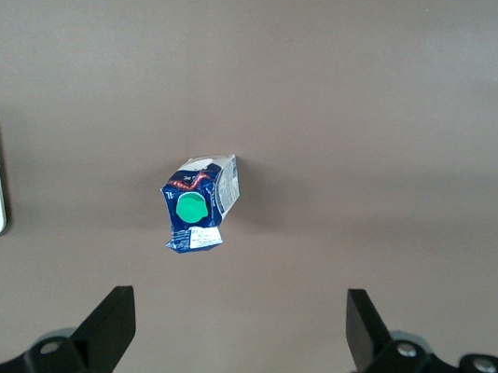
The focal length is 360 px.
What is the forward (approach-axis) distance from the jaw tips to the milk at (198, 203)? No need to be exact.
About 23 centimetres along the axis.

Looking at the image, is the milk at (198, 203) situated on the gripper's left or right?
Left for the milk at (198, 203).

